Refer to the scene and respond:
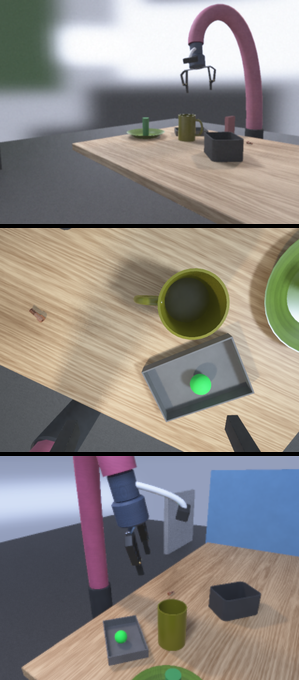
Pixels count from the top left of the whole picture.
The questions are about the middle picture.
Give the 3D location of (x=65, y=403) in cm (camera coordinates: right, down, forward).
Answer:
(-56.6, 42.8, 135.3)

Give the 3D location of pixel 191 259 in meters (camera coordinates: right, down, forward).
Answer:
(0.066, -0.126, 0.314)

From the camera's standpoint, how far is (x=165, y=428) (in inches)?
15.41

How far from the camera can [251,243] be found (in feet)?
0.982

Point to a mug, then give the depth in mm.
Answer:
(191, 303), 326 mm

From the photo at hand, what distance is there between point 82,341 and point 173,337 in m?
0.166

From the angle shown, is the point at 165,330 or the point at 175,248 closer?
the point at 175,248

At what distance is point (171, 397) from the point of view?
1.217ft

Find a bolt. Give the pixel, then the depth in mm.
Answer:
(37, 315), 357 mm

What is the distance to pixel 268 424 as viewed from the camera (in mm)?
364

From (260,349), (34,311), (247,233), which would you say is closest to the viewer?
(247,233)

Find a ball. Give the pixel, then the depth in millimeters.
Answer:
(200, 384), 323 millimeters

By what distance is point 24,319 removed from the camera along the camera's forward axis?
0.372 metres

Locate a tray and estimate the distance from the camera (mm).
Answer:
(204, 362), 348 mm

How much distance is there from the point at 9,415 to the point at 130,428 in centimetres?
88.2

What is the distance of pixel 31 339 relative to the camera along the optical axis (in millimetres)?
380

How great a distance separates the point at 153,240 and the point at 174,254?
3.9 cm

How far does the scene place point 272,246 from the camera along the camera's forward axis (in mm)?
297

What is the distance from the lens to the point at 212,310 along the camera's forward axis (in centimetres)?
28.2

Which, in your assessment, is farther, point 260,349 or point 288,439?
point 288,439

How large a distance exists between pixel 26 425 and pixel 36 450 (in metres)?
1.308
